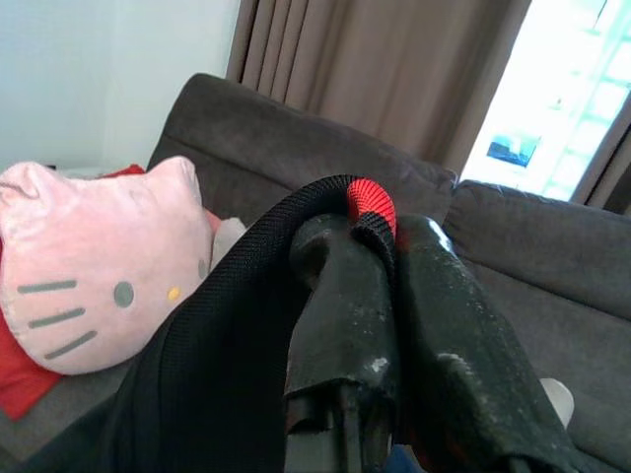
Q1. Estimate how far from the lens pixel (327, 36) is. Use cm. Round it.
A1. about 122 cm

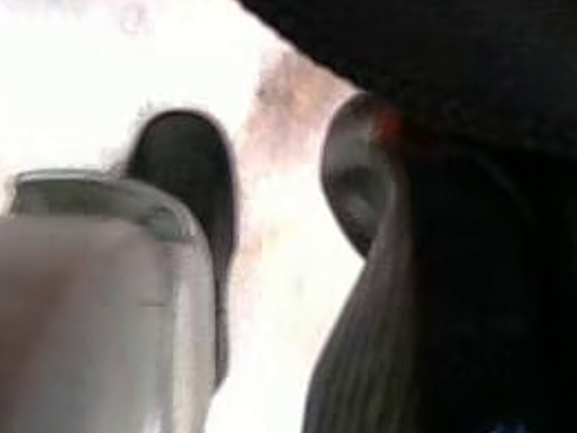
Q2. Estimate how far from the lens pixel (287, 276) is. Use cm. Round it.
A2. about 63 cm

